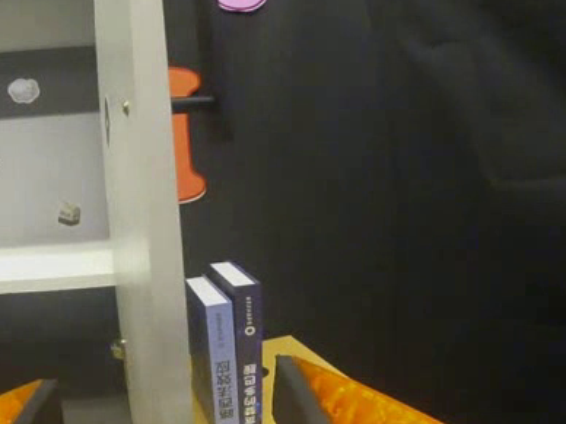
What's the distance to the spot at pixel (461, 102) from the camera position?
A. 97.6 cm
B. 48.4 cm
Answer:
A.
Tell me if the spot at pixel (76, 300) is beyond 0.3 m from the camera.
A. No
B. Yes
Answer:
B.
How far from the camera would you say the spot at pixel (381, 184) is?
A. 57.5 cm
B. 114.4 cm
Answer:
B.
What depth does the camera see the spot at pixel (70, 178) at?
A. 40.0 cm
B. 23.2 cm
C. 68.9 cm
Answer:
C.
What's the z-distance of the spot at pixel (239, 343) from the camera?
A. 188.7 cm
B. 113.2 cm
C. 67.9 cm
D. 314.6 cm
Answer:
C.
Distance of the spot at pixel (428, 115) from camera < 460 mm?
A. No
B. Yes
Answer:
A.
